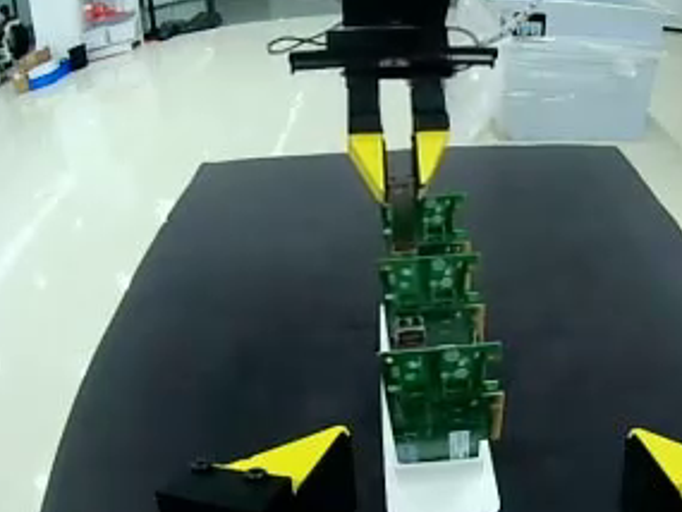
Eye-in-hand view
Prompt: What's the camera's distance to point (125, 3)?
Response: The camera sees point (125, 3) at a depth of 510 centimeters.

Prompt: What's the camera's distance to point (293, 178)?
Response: The camera sees point (293, 178) at a depth of 75 centimeters.

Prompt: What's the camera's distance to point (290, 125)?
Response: The camera sees point (290, 125) at a depth of 299 centimeters.

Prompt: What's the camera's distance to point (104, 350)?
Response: The camera sees point (104, 350) at a depth of 51 centimeters.

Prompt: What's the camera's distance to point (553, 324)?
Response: The camera sees point (553, 324) at a depth of 45 centimeters.

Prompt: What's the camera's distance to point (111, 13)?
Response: The camera sees point (111, 13) at a depth of 512 centimeters.

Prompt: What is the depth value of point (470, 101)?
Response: The depth of point (470, 101) is 273 centimeters.

